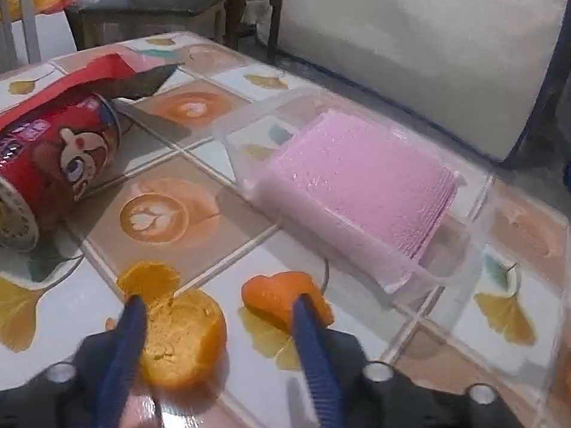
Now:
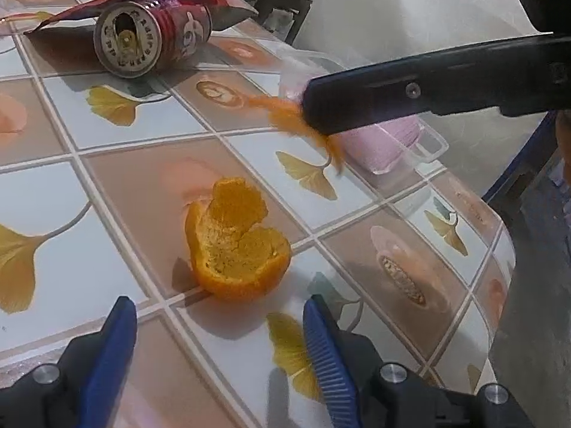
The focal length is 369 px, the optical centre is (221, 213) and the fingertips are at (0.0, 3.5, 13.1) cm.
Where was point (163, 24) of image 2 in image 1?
[21, 180]
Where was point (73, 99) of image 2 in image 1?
out of view
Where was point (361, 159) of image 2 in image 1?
[368, 269]
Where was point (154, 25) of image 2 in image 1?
[10, 188]
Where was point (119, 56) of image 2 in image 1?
[3, 227]
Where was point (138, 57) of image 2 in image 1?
[21, 225]
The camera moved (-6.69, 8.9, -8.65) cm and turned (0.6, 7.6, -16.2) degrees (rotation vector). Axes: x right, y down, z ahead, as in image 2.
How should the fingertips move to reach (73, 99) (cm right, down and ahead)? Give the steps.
Same point in image 1: out of view, so can't triangulate
Estimated depth ≈ 22.3 cm
Right of the camera ≈ -9.8 cm
Down from the camera ≈ -7.6 cm
Offset = (right, down, depth) - fingertips = (-9.8, -7.6, 22.3) - (0.0, 3.5, 13.1) = (-9.8, -11.1, 9.2) cm
Is that point where the fingertips would close? no
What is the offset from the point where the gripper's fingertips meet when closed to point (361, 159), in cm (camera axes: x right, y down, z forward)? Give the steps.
Same point in image 1: (368, 269)
Lens distortion: small
Corrected for the turn = (368, 269) rotated by (-0.6, -7.6, 16.2) degrees = (294, 301)
Parallax in y = 301 - 159 = 142 px
Pixels from centre = 301 - 213 = 88 px
Depth = (focal length * move down - pixels from centre * move ahead) / parallax = (369 * 8.9 - 88 * (-8.65)) / 142 = (3284.1 - (-761.2)) / 142 = 4045.3 / 142 = 28.5 cm
Right of the camera ≈ 11.5 cm
Down from the camera ≈ -4.5 cm
Offset = (right, down, depth) - fingertips = (11.5, -4.5, 28.5) - (0.0, 3.5, 13.1) = (11.5, -8.0, 15.4) cm
Is that point where the fingertips would close? no
